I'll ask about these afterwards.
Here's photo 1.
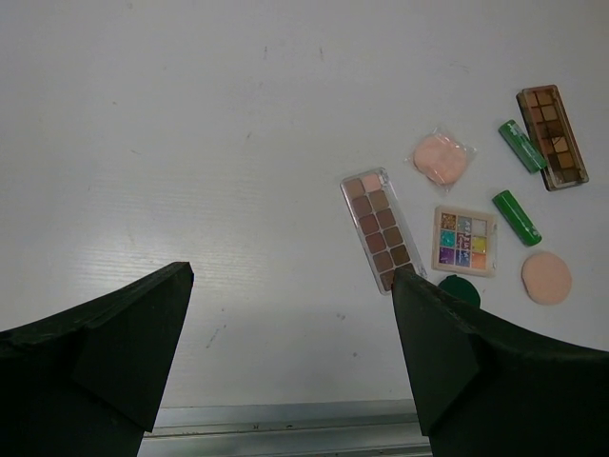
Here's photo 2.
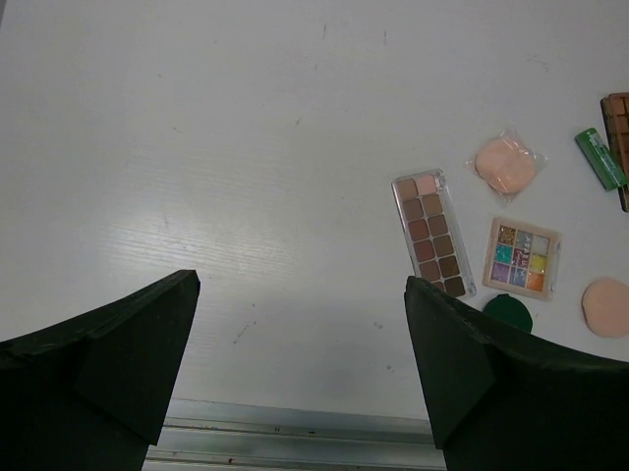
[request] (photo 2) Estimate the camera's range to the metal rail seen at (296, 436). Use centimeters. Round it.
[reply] 35 cm
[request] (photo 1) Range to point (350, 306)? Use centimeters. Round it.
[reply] 38 cm
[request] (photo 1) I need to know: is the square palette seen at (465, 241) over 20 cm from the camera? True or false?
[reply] true
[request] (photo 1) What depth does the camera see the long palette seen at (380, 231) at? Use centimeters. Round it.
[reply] 40 cm
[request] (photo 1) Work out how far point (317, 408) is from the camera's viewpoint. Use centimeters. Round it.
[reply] 36 cm
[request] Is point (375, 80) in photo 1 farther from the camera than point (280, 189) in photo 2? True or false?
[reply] true
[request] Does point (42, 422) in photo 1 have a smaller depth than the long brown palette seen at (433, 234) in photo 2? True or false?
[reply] true
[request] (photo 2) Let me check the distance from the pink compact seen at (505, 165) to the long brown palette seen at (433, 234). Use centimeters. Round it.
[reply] 10 cm
